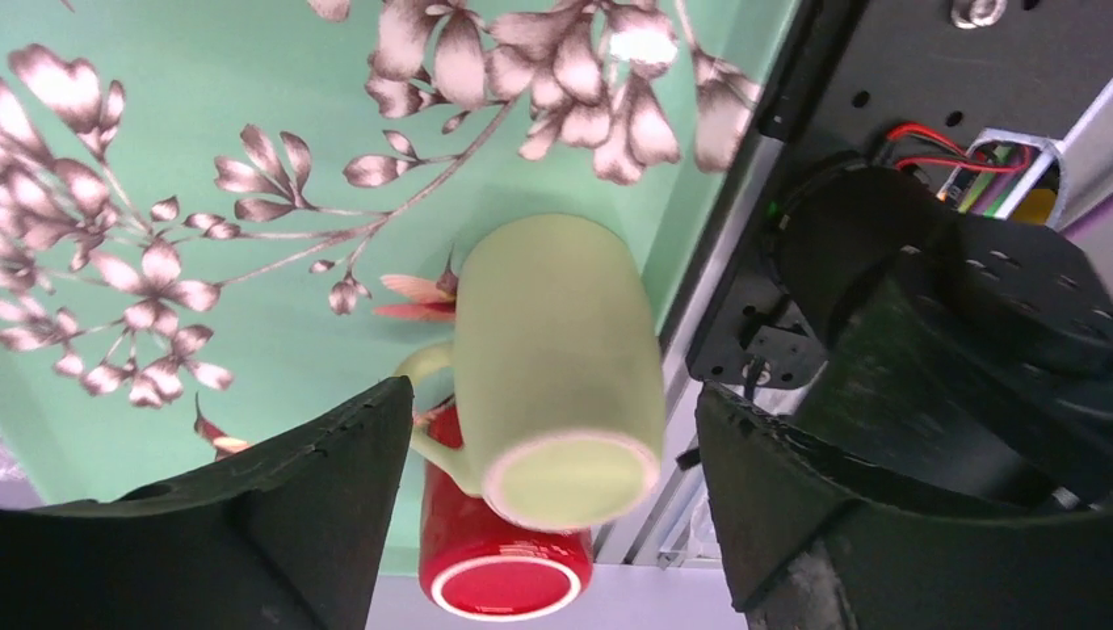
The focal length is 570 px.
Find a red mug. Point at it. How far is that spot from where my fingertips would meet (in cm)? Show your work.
Where the fingertips would meet: at (550, 392), depth ≈ 14.9 cm
Red mug: at (505, 584), depth ≈ 25.9 cm
Ahead = object depth - fingertip depth = 25.9 - 14.9 = 11.0 cm
Right of the fingertips ≈ -2.2 cm
Down from the fingertips ≈ 10.3 cm
Straight-line distance = √(ahead² + right² + down²) = √(11.0² + (-2.2)² + 10.3²) = 15.2 cm
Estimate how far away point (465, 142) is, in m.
0.211
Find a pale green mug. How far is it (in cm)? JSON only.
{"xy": [558, 355], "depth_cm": 18.1}
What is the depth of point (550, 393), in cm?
17.3
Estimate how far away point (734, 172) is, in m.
0.232
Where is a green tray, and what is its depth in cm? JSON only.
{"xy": [197, 158], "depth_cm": 20.8}
